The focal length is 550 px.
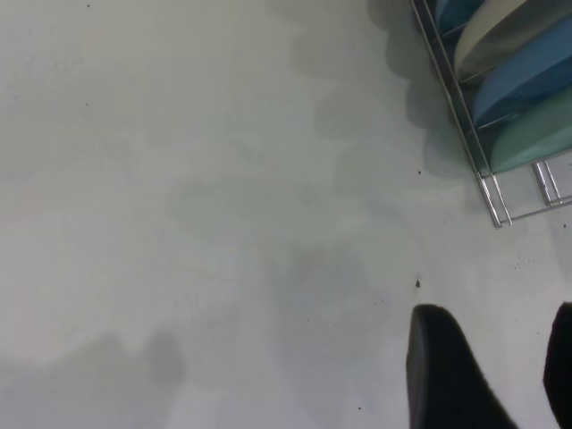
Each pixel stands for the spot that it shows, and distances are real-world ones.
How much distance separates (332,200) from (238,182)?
6.5cm

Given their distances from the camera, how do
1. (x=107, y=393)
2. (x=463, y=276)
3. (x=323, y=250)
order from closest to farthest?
(x=107, y=393)
(x=323, y=250)
(x=463, y=276)

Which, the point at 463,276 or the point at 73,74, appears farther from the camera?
the point at 463,276

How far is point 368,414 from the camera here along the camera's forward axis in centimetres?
30.4

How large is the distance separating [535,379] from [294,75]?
0.279 metres

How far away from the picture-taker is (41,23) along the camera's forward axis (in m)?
0.244

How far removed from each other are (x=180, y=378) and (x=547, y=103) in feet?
0.882

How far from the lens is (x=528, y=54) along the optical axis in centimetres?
31.2

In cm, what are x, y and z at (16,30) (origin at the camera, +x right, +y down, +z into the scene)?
(-11.8, -8.2, 23.7)

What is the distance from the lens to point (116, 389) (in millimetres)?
228

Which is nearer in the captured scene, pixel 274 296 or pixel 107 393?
pixel 107 393

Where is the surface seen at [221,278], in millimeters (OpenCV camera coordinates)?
(-35, 28, 268)

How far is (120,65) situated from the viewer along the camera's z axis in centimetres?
26.2

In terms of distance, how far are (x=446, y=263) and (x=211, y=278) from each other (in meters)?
0.181

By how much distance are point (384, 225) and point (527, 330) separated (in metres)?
0.155

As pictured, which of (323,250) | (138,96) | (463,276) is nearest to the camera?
(138,96)

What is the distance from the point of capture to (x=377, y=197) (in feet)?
1.145

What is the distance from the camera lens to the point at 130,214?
24.8 cm

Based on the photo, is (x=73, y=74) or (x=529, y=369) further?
(x=529, y=369)

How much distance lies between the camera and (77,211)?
234 mm

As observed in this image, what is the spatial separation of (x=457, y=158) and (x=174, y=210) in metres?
0.236

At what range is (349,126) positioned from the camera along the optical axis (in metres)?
0.348

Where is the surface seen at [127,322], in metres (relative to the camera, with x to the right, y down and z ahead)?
(-0.071, 0.044, 0.236)
